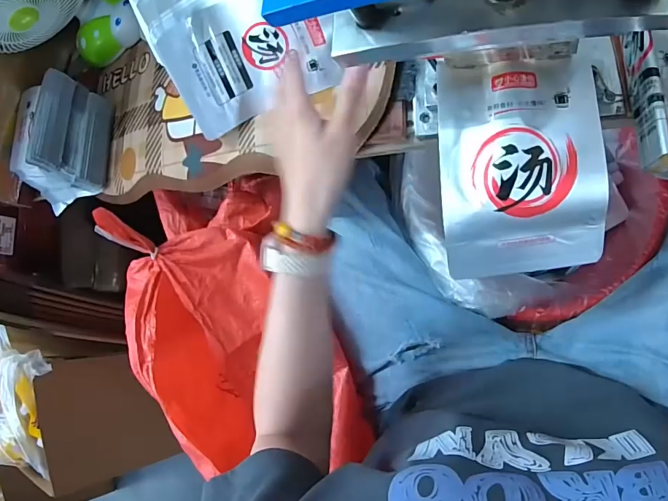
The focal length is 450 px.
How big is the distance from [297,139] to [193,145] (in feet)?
0.78

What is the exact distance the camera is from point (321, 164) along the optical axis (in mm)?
337

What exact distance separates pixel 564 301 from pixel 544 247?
8.62 inches

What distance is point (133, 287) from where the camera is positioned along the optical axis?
55.0cm

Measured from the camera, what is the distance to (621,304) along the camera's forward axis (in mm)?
452

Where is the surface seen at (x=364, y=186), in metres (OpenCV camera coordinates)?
(0.042, -0.087, 0.608)

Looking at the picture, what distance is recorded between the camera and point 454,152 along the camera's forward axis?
12.86 inches

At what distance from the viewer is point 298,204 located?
350 millimetres

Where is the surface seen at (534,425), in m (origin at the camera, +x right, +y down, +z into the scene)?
(0.151, 0.147, 0.316)

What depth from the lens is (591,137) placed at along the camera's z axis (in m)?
0.29

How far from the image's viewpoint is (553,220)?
31.3 centimetres

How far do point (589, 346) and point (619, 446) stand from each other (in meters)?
0.22

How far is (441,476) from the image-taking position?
0.25 meters

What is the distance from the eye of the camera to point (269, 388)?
0.38m

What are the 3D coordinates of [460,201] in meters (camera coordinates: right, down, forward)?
(0.096, -0.037, 0.327)

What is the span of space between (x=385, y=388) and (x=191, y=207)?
0.44 metres

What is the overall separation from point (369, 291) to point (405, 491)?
0.31m
